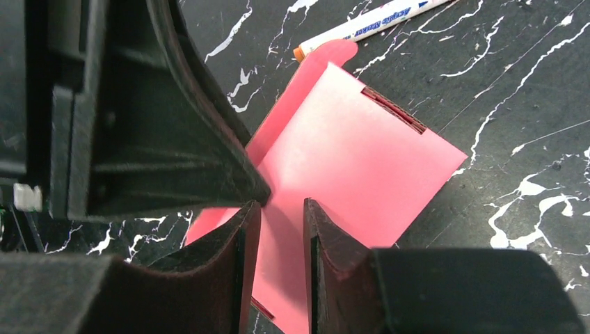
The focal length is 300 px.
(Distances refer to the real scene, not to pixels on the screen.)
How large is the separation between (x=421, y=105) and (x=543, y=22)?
6.7 cm

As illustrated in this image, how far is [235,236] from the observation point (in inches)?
3.73

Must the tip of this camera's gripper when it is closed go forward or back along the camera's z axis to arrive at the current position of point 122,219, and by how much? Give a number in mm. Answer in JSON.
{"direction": "back", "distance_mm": 33}

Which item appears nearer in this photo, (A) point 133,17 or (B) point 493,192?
(A) point 133,17

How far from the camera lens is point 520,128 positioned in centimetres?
14.7

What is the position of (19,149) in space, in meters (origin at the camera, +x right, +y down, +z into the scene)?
(-0.080, -0.006, 0.087)

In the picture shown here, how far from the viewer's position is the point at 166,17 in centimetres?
8.5

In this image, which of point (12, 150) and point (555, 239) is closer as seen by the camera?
point (12, 150)

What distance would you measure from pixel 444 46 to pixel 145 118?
6.17 inches

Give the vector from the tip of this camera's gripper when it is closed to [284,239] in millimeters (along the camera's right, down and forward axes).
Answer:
(2, 18, 6)

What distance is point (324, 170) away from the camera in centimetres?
14.9

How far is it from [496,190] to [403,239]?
2.05 inches

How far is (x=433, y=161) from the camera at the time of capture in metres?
0.135

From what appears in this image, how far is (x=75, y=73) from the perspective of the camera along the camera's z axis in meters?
0.089

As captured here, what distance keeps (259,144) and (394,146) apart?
0.219 ft

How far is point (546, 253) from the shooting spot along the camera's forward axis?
0.138m

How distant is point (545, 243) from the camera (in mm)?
139

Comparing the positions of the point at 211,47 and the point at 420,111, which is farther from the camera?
the point at 211,47

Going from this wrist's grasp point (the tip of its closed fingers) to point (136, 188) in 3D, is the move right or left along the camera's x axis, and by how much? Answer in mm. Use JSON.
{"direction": "left", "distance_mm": 56}

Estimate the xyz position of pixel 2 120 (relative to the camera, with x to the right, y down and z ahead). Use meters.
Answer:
(-0.081, -0.014, 0.083)

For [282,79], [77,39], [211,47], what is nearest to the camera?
[77,39]

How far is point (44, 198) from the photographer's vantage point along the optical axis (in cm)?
9.7

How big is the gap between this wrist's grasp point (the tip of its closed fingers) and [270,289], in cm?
4.7

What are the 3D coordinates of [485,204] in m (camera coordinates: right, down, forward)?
(0.096, 0.017, 0.150)

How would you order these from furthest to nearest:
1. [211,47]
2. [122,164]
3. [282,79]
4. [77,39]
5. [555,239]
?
[211,47] > [282,79] > [555,239] > [122,164] > [77,39]

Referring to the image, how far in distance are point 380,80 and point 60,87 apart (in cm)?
15.3

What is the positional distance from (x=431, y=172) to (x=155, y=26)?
0.121 m
